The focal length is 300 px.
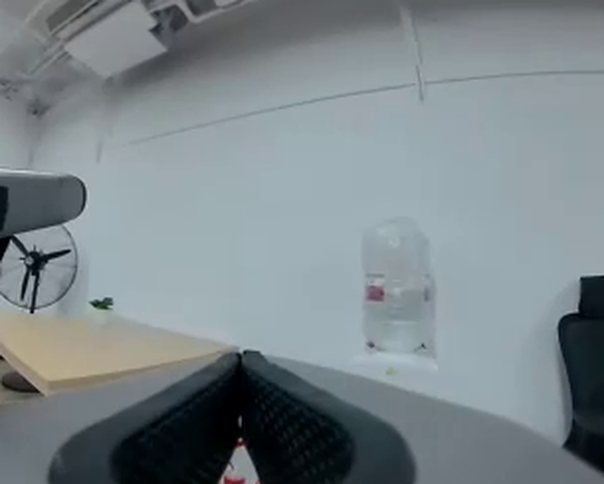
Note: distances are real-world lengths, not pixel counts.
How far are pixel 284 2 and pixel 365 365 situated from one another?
7.751 feet

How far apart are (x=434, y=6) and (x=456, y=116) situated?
31.05 inches

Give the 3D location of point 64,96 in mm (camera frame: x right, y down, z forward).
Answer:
(-2785, -1703, 2604)

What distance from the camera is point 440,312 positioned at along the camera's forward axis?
4.077 ft

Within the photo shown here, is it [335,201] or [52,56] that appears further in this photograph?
[52,56]

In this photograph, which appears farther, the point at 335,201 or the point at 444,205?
the point at 335,201

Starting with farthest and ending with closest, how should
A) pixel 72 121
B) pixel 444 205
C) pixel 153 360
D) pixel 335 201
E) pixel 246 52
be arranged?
pixel 72 121, pixel 246 52, pixel 335 201, pixel 444 205, pixel 153 360

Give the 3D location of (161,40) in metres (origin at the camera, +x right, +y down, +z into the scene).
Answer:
(-1.040, -1.542, 1.820)

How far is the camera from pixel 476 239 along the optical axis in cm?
124.2

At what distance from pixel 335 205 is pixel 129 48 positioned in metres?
2.05

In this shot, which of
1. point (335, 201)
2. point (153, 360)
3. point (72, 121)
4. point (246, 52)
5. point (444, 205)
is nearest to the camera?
point (153, 360)

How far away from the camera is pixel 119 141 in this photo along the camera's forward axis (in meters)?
2.14

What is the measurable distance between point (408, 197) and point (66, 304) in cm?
262.9

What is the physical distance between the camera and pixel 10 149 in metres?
2.50

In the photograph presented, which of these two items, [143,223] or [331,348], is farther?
[143,223]

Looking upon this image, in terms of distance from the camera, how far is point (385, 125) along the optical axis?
4.773 ft

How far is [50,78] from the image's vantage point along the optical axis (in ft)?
7.68

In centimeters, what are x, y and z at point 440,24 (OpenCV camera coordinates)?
(84.7, -120.5, 142.9)

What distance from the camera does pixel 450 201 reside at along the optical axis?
1.30 meters

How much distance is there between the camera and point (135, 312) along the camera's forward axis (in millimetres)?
1765

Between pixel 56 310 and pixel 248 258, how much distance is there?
6.397 ft

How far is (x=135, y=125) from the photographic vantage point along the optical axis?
210.0 cm

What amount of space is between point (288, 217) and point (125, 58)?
1970 mm
